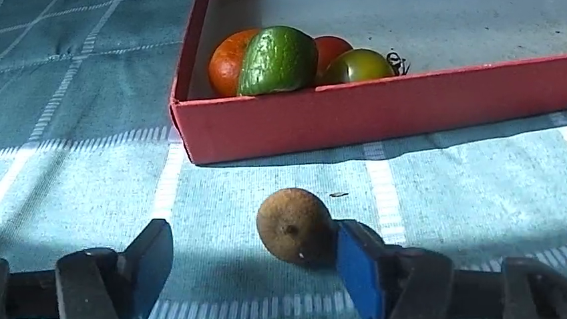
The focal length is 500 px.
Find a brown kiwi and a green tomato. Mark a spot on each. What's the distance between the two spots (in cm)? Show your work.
Brown kiwi: at (293, 222), depth ≈ 15.2 cm
Green tomato: at (360, 65), depth ≈ 20.5 cm
Offset in the image plane ≈ 6.2 cm
Depth offset = 20.5 - 15.2 = 5.3 cm
Straight-line distance = √(offset in the image plane² + depth offset²) = √(6.2² + 5.3²) = 8.2 cm
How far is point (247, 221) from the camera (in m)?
0.189
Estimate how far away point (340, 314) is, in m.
0.144
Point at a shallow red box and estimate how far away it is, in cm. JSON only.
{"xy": [486, 8], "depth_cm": 29.2}
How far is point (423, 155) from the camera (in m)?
0.200
